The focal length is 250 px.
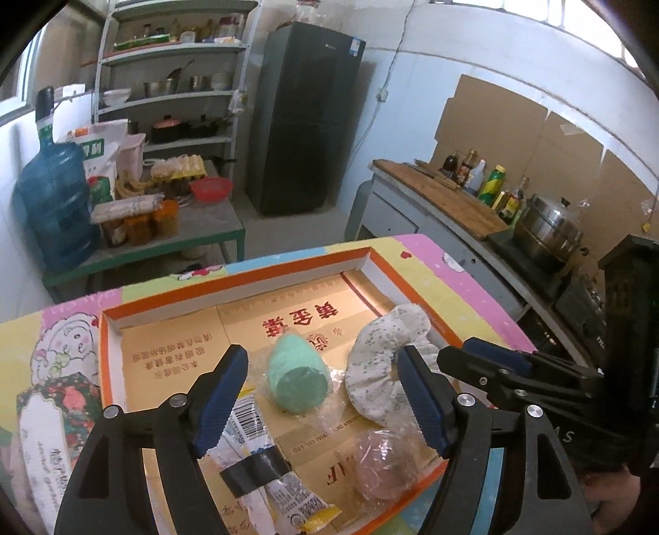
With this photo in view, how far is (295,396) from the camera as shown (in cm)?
15.6

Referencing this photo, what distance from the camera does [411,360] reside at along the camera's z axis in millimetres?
101

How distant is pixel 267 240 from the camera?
1.692m

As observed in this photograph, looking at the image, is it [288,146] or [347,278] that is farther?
[288,146]

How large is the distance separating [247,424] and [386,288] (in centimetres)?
21.4

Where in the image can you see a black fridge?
(304,119)

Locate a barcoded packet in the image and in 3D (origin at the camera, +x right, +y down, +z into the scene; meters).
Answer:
(263, 453), at (-0.036, 0.101, 0.122)

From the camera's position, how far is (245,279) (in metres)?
0.233

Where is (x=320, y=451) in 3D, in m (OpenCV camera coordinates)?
(-0.003, 0.122, 0.154)

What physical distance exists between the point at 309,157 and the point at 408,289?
174.7cm

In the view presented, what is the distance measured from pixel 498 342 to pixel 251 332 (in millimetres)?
303

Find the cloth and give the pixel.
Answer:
[378, 371]

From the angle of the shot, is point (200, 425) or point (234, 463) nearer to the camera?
point (200, 425)

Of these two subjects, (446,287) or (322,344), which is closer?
(322,344)

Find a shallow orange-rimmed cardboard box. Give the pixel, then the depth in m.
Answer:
(231,284), 0.227 m

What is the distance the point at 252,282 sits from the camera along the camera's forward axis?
0.239m

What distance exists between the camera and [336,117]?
158.8 centimetres

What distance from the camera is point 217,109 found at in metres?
1.497

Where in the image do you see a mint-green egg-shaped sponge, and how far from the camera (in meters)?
[296,378], 0.155 meters

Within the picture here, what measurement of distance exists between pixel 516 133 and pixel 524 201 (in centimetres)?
47.9

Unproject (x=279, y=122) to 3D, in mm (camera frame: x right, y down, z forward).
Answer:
(-296, -1045, 1417)

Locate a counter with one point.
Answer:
(445, 197)

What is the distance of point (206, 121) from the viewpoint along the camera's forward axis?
1376 millimetres
